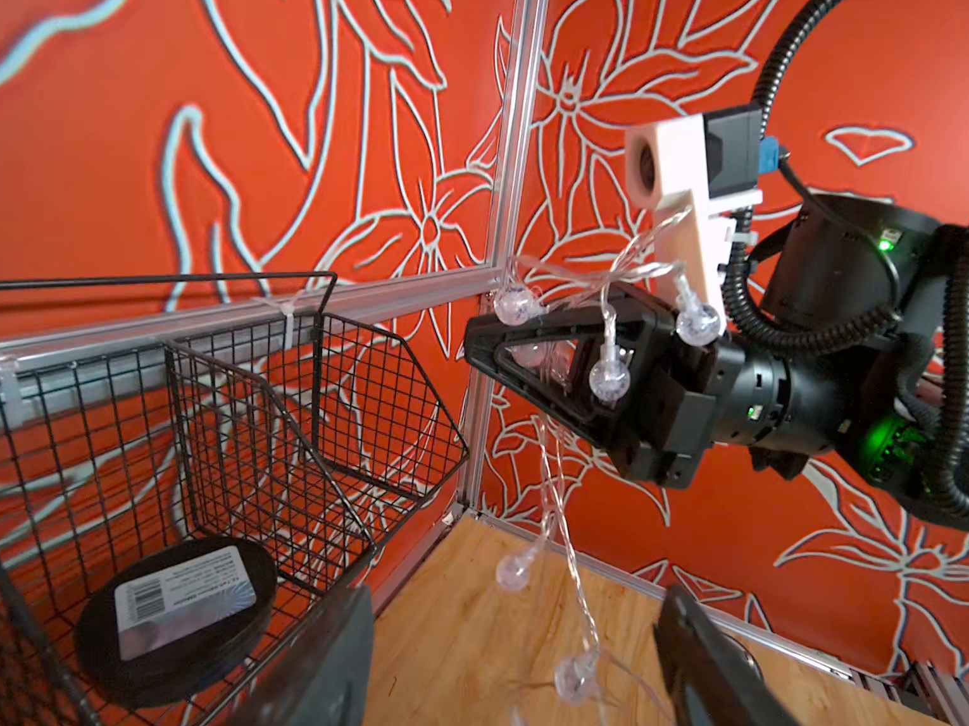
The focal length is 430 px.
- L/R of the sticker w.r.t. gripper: Left.
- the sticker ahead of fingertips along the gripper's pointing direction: 3.3 inches.
